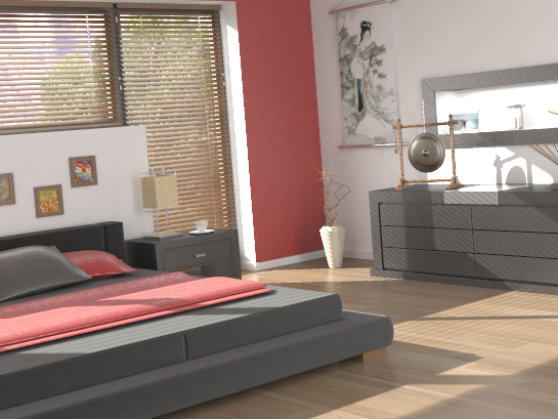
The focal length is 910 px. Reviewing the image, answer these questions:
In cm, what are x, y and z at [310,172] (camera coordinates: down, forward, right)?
(-30, 754, 26)

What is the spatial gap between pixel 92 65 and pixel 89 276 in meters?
1.89

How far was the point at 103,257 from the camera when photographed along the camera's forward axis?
17.4ft

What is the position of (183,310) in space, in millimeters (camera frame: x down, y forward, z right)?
(465, 4154, -437)

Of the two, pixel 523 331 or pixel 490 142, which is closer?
pixel 523 331

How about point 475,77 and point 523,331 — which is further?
point 475,77

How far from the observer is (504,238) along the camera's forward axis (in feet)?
18.9

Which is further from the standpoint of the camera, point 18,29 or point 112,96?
point 112,96

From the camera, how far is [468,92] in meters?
6.78

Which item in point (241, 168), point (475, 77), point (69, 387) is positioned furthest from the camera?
point (241, 168)

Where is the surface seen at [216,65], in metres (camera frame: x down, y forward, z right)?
(-1.14, 7.13, -0.49)

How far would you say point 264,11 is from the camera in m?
7.17

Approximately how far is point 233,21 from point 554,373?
13.2 ft

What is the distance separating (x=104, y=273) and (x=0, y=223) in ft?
2.88

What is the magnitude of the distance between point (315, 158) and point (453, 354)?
347cm

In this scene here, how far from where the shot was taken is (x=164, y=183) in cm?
607

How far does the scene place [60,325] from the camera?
12.4ft

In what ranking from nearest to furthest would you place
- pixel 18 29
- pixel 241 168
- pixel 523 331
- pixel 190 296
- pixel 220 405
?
1. pixel 220 405
2. pixel 190 296
3. pixel 523 331
4. pixel 18 29
5. pixel 241 168

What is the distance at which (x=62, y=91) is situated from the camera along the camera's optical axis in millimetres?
6183

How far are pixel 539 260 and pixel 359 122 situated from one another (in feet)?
6.96

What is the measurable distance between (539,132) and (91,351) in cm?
372

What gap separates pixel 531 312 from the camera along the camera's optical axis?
5.09 metres

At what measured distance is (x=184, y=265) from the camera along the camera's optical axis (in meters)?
6.03
